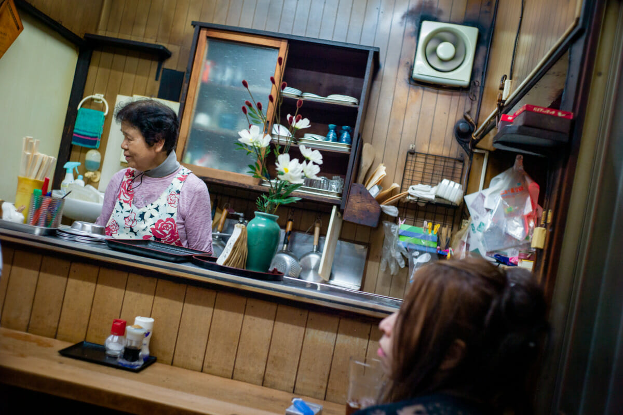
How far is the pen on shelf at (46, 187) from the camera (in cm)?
166.1
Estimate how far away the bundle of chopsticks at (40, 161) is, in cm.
165.1
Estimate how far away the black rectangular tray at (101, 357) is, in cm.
125.4
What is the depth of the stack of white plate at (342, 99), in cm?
300.4
